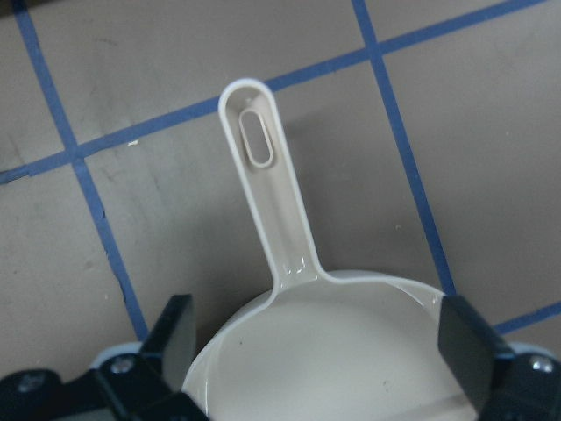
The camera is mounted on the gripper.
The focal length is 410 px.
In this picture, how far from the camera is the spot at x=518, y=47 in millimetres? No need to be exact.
I'd estimate 301 mm.
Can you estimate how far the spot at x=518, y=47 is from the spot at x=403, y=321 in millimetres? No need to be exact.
roughly 220 mm
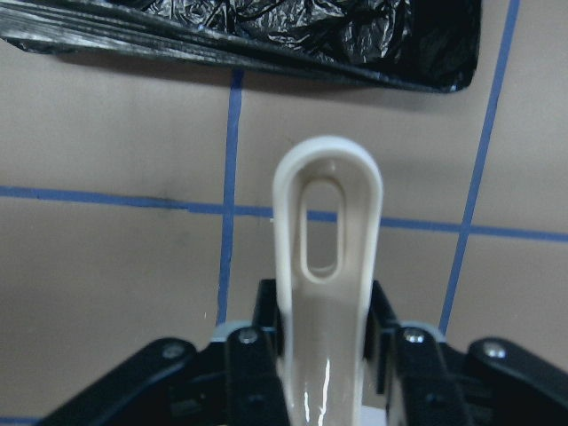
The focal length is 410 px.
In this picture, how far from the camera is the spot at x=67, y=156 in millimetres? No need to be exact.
I'd estimate 385 mm.
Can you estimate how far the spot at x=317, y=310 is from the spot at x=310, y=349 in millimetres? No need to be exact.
roughly 17 mm
